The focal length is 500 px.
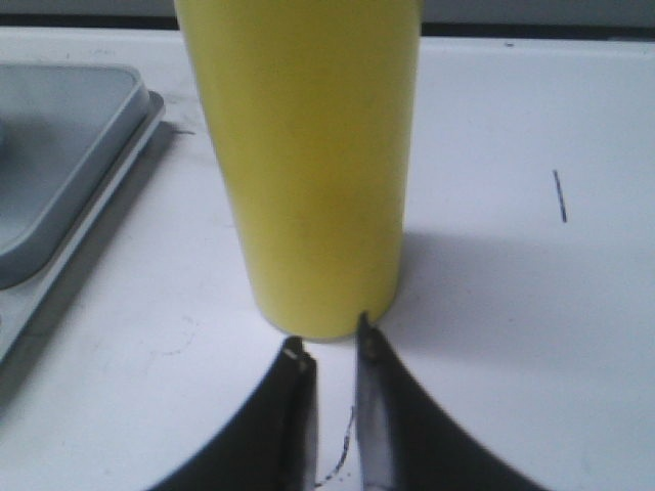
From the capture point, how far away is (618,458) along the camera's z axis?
0.157 m

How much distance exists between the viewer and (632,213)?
234 millimetres

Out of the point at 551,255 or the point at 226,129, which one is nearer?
the point at 226,129

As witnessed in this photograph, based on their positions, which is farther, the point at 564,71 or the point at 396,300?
the point at 564,71

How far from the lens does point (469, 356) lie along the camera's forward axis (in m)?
0.185

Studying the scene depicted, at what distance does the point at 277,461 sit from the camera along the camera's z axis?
6.7 centimetres

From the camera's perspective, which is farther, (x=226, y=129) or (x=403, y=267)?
(x=403, y=267)

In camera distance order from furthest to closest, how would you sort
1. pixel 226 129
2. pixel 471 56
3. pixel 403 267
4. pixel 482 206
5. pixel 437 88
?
pixel 471 56, pixel 437 88, pixel 482 206, pixel 403 267, pixel 226 129

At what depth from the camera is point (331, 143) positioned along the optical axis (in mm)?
134

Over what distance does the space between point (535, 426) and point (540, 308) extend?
0.050m

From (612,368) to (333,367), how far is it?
99mm

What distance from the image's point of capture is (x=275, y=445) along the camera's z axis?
0.232 ft

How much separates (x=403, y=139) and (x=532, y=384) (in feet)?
0.318

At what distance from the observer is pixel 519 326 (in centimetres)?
19.3

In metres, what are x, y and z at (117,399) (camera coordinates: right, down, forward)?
(-0.073, 0.059, 0.179)

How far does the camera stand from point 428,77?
332 mm

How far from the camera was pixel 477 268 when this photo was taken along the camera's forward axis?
21.5 centimetres

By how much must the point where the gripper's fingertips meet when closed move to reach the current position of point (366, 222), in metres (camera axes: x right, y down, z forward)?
(0.011, -0.036, 0.048)

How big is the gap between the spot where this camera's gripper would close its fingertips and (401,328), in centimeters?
8.3

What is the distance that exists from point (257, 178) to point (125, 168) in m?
0.133

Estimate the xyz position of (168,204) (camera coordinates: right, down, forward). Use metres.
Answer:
(-0.079, -0.015, 0.254)

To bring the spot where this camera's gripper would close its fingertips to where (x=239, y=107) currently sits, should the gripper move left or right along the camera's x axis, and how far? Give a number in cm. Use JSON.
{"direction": "left", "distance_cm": 2.4}

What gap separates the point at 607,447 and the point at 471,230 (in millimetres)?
101

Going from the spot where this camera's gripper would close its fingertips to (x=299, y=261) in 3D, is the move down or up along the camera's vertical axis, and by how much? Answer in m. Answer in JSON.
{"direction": "up", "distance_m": 0.023}

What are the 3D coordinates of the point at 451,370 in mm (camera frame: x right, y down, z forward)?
(46, 49, 181)

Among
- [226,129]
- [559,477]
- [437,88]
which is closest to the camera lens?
[226,129]

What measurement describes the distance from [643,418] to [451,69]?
0.798ft
